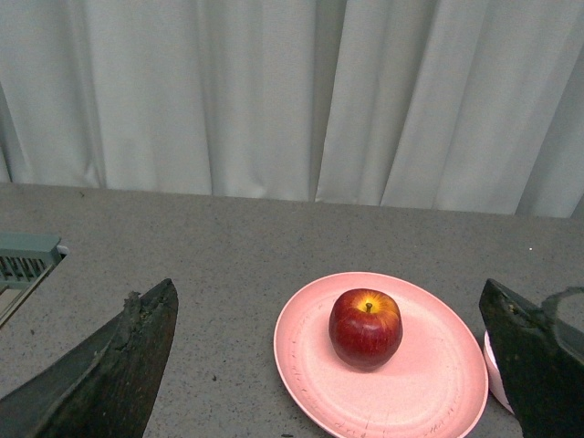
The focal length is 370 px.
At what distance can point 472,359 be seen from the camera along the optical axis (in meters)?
0.39

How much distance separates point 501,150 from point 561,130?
0.11 meters

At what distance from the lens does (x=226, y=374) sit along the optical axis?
1.269ft

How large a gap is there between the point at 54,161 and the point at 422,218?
2.304ft

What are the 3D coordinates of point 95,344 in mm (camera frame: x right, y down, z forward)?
(-39, 24, 72)

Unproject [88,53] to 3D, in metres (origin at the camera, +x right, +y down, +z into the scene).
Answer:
(-0.327, -0.276, 0.582)

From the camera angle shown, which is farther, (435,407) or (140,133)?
(140,133)

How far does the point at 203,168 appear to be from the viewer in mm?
679

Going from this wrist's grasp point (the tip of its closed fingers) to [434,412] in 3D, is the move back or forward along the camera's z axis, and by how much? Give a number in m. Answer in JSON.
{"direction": "forward", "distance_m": 0.256}

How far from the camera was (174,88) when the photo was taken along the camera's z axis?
0.60 metres

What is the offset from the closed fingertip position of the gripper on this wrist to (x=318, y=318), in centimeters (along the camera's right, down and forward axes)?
(2.2, 9.7, 34.2)

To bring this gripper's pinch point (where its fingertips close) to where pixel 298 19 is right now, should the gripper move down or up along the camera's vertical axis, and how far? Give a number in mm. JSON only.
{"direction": "up", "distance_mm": 321}

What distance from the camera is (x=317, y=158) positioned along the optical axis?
2.193 feet

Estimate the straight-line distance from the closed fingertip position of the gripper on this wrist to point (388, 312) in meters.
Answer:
0.29

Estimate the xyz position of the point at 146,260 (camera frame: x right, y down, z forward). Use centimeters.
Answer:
(-21.5, 5.3, 53.9)

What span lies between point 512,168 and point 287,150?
414 mm

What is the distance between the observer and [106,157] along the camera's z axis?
2.228ft

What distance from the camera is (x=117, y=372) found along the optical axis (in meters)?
0.07

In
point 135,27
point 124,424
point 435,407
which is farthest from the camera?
point 135,27

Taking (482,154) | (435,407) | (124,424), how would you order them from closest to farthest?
(124,424) < (435,407) < (482,154)

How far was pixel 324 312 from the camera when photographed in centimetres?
45.2

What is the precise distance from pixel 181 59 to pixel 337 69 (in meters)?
0.25

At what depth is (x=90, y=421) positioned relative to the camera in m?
0.06

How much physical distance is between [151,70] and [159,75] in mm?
14

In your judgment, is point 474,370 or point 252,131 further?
point 252,131

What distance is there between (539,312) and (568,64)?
667mm

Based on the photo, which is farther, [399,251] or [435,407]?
[399,251]
